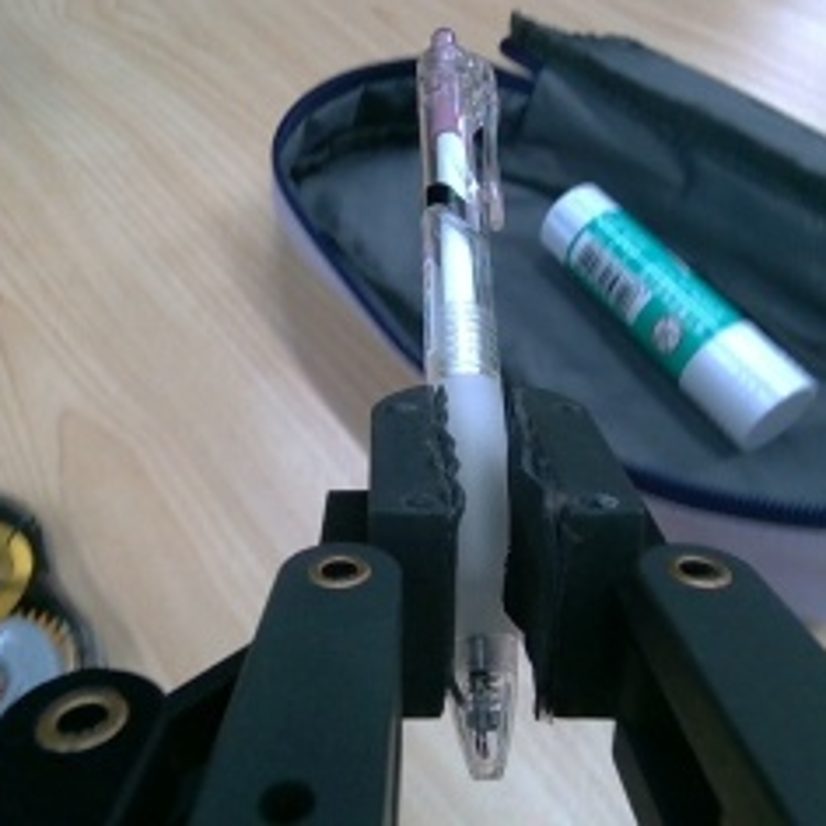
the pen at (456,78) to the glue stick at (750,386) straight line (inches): 4
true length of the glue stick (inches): 4
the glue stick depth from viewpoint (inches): 8
